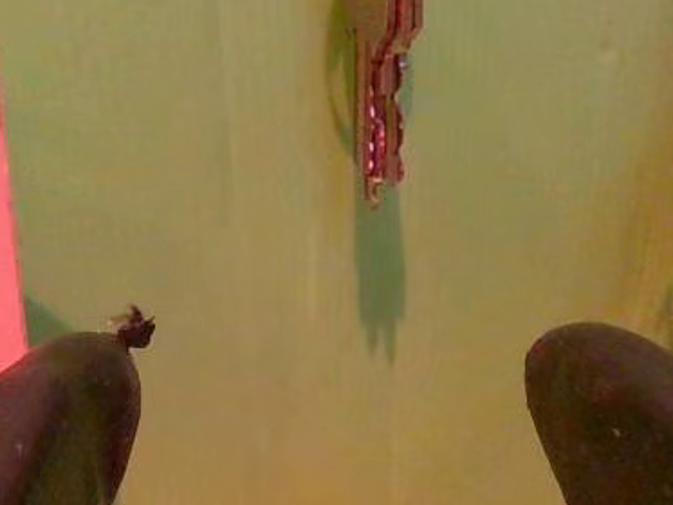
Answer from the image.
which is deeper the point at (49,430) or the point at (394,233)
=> the point at (394,233)
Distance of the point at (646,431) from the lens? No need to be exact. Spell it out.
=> eight centimetres
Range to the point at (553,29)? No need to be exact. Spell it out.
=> eighteen centimetres
